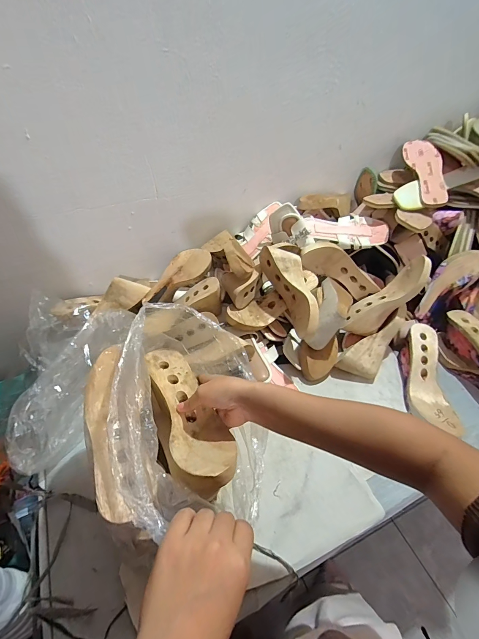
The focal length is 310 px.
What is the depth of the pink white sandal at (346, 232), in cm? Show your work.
Edges: (305, 229), (389, 229)
True size ≈ 21.9 cm
Size in pixels = 389 - 305 = 84 px
Depth = focal length * true size / size in pixels = 310 * 21.9 / 84 = 80.8 cm
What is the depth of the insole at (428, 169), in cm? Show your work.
Edges: (413, 140), (442, 205)
True size ≈ 18.6 cm
Size in pixels = sqrt((442 - 413)^2 + (205 - 140)^2) = 71 px
Depth = focal length * true size / size in pixels = 310 * 18.6 / 71 = 81.2 cm
